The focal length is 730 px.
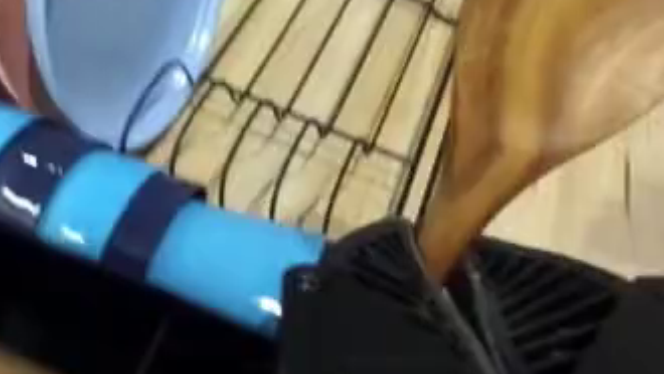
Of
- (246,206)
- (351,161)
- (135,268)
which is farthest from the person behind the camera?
(351,161)

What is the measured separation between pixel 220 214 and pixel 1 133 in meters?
0.094

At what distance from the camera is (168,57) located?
1.334 feet

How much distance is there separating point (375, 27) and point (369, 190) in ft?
0.477

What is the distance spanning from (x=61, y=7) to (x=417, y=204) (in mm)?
227

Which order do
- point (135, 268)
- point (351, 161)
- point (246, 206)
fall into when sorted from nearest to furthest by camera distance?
point (135, 268)
point (246, 206)
point (351, 161)

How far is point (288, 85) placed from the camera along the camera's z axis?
46.9 cm

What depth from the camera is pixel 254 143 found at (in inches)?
17.02

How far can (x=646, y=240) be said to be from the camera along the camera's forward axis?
46.9 cm

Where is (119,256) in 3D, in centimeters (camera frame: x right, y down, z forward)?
(-8.1, 2.7, 27.4)

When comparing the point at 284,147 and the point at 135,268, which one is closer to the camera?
the point at 135,268

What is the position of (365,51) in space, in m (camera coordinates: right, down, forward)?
(0.022, -0.093, 0.502)

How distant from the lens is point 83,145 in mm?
299

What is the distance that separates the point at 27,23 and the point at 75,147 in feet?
0.174

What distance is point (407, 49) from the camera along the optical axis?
517mm

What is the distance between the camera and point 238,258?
0.926ft

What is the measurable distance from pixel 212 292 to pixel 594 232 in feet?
0.902

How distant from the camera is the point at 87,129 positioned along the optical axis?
13.03 inches

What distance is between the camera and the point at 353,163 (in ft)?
1.455

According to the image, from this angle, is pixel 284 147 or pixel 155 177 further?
pixel 284 147

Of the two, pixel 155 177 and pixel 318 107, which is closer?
pixel 155 177

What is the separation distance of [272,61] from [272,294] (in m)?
0.237

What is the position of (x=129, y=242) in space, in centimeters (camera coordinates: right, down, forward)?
(-7.8, 2.1, 27.6)
